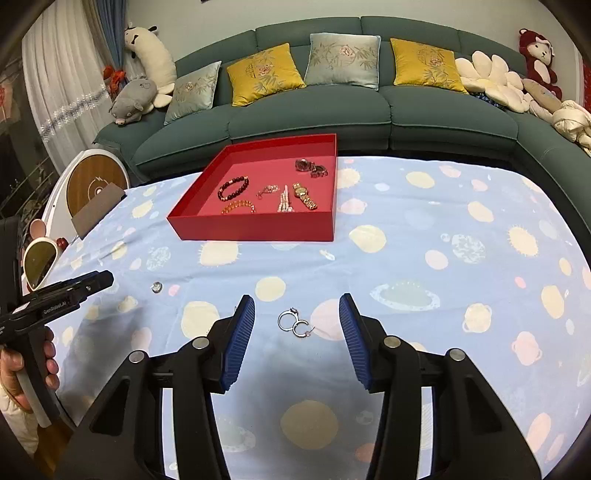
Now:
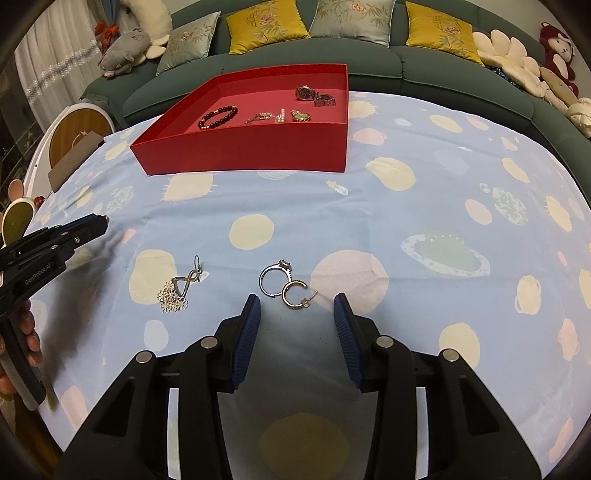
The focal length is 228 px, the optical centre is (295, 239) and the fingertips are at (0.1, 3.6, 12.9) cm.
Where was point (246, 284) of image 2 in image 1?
[269, 324]
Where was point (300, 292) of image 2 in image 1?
[304, 327]
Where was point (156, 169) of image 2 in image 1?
[189, 236]
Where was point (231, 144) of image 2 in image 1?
[251, 225]
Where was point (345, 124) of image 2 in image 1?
[333, 205]
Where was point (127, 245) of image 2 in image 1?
[175, 297]
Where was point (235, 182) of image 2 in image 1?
[255, 252]
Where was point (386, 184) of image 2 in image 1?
[362, 249]
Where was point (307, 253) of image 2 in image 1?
[308, 302]
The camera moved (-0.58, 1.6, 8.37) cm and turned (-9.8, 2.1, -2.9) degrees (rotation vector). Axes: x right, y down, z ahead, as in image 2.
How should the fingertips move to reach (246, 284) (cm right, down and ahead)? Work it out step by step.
Match in image 1: (269, 324)
Lens distortion: too large to triangulate
Estimated depth ≈ 14.3 cm
Right of the camera = (x - centre x) · depth / focal length = (246 - 295) · 14.3 / 228 = -3.1 cm
Down from the camera = (y - centre y) · depth / focal length = (284 - 239) · 14.3 / 228 = 2.8 cm
Offset = (right, down, depth) - fingertips = (-3.1, 2.8, 14.3) - (0.1, 3.6, 12.9) = (-3.2, -0.8, 1.4) cm
Would closing now pinch that exact spot? no
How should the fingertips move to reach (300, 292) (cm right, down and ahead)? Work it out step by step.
Match in image 1: (304, 327)
Lens distortion: small
Corrected for the turn = (304, 327) rotated by (9.8, -2.1, 2.9) degrees = (292, 285)
Disparity in x = 292 - 300 = -8 px, too small to triangulate
Estimated depth ≈ 13.5 cm
Right of the camera = (x - centre x) · depth / focal length = (300 - 295) · 13.5 / 228 = 0.3 cm
Down from the camera = (y - centre y) · depth / focal length = (292 - 239) · 13.5 / 228 = 3.1 cm
Offset = (right, down, depth) - fingertips = (0.3, 3.1, 13.5) - (0.1, 3.6, 12.9) = (0.2, -0.5, 0.6) cm
Would closing now pinch that exact spot? maybe
